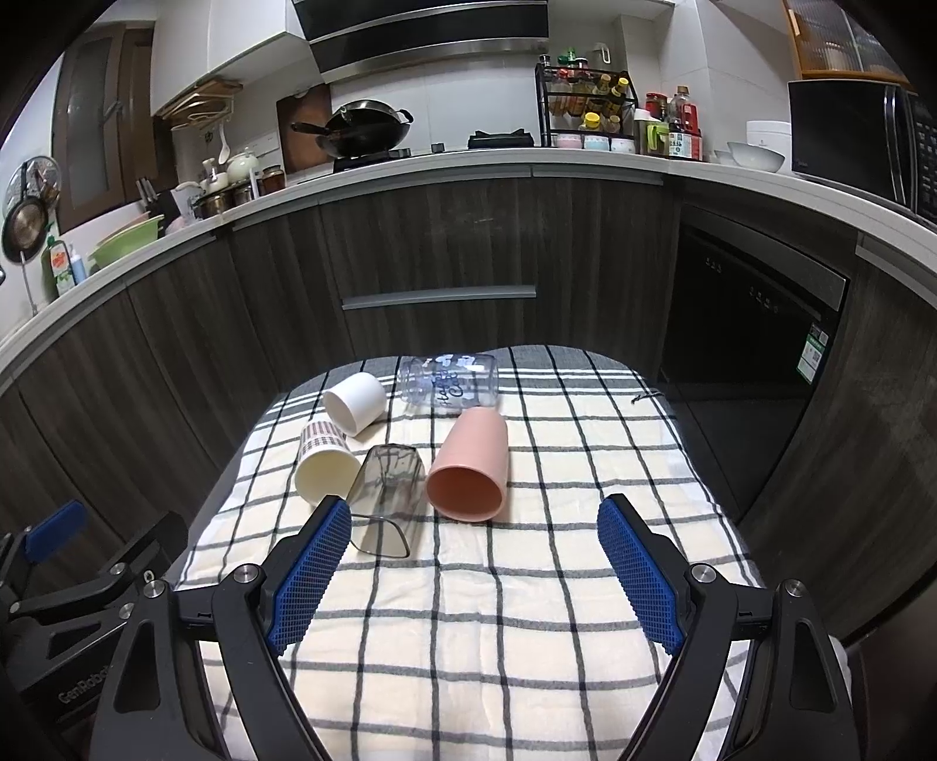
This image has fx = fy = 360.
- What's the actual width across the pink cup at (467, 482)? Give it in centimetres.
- Looks like 6.6 cm.
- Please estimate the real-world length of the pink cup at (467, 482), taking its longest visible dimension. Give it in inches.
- Approximately 4.6 in.
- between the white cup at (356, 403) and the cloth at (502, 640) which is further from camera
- The white cup.
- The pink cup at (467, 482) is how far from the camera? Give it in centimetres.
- Somewhere near 34.9 cm.
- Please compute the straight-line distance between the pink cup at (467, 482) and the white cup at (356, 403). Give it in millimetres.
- Around 174 mm, point to point.
